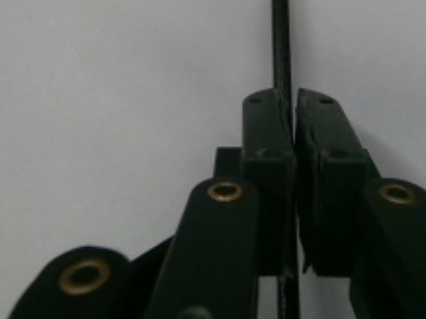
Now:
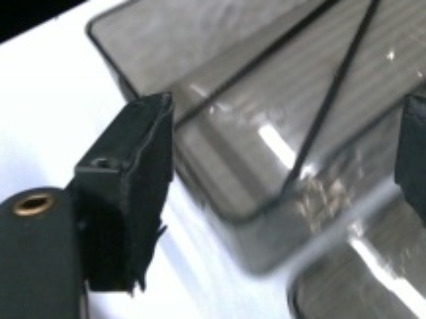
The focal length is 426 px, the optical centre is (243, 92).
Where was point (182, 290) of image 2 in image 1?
out of view
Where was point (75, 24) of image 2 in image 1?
out of view
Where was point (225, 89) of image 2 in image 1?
out of view
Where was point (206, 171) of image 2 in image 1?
out of view
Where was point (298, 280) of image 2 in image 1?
out of view
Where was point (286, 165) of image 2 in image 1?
out of view
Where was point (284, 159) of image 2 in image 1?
out of view
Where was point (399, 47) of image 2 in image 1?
out of view
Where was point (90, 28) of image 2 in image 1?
out of view
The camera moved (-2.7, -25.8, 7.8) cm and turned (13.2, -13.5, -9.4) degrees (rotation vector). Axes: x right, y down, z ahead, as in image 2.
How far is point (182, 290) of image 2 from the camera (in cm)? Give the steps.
Same point in image 1: out of view, so can't triangulate
Estimated depth ~ 21.8 cm
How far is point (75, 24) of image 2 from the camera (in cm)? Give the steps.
Same point in image 1: out of view, so can't triangulate
Estimated depth ~ 37.4 cm
